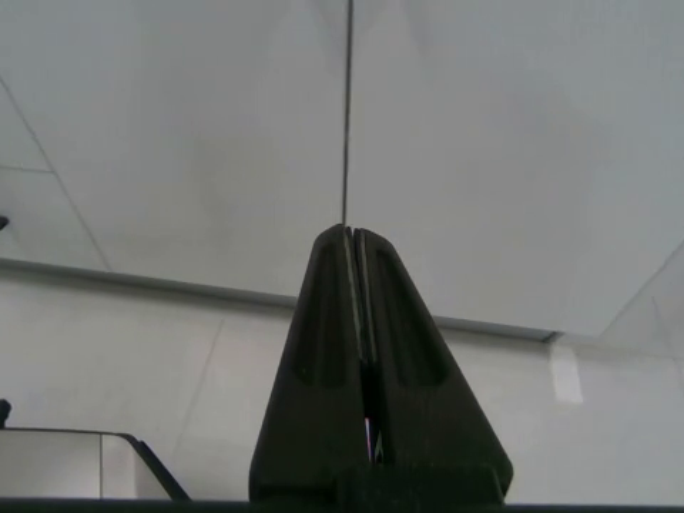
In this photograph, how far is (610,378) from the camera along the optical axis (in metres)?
0.823

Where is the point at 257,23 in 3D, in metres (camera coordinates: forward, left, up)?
(0.439, 0.082, 0.224)

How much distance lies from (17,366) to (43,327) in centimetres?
8.3

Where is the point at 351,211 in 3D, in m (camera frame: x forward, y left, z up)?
(0.624, -0.011, 0.060)

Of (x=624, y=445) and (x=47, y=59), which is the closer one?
(x=47, y=59)

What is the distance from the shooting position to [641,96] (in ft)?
1.512

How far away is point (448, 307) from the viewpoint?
770mm

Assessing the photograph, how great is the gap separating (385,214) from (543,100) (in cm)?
23.0

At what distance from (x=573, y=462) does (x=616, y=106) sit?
0.539m

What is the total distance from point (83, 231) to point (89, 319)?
8.47 inches

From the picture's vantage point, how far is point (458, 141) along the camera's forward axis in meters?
0.523

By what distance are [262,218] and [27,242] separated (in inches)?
17.10

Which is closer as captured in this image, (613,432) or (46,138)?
(46,138)

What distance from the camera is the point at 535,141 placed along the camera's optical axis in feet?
1.681

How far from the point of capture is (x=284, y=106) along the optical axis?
50.7cm

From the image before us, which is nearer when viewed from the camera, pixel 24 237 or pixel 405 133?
pixel 405 133

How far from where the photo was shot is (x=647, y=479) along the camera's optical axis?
719 millimetres

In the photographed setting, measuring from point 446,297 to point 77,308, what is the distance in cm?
68.1

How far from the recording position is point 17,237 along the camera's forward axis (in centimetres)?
74.1

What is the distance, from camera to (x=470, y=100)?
482 millimetres

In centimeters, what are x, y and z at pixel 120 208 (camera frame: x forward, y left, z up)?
(66.0, 32.5, 7.0)
